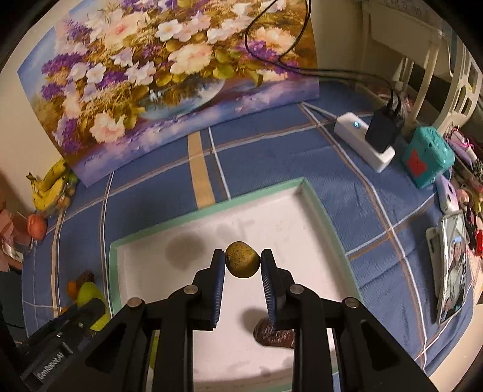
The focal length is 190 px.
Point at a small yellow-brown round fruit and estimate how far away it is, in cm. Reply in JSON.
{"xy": [242, 263], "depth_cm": 11.3}
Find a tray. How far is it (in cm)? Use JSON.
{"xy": [320, 205], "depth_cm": 20.2}
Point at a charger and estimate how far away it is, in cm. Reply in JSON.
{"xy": [383, 129], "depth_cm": 19.0}
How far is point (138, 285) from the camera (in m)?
0.221
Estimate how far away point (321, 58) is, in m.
0.329
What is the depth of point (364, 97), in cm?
33.6
